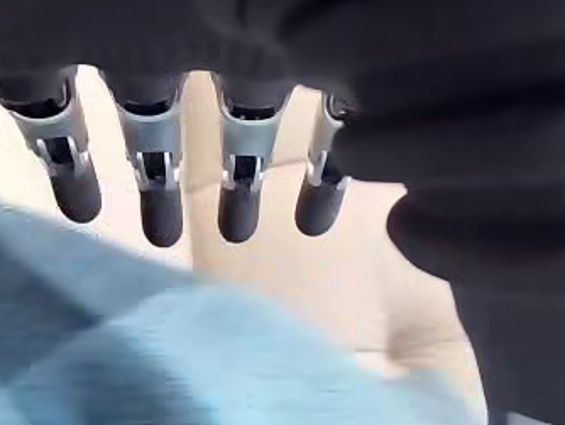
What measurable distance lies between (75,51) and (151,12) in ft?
0.06

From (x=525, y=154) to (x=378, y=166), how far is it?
0.060ft

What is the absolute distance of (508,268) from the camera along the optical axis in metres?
0.06

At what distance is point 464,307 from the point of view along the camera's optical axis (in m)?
0.07

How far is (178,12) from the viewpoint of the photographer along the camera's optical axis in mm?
79

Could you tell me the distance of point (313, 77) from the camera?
2.84 inches

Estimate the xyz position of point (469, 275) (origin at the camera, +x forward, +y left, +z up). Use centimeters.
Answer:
(6.5, -2.4, -0.8)

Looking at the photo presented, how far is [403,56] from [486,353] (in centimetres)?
4.0

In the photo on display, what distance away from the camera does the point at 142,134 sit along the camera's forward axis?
14.3 centimetres

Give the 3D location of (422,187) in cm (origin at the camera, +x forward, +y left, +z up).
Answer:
(6.7, -1.7, 0.3)

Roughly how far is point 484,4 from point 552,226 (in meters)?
0.03

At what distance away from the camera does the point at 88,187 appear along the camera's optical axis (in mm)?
150

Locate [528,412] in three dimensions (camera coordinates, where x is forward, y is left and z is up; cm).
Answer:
(6.9, -3.4, -2.8)

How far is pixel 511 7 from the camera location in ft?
0.18

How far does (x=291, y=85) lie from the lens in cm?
11.9

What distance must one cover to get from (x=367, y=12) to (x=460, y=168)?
20 millimetres

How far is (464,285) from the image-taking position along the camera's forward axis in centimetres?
6.7

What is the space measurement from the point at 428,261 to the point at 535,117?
22mm
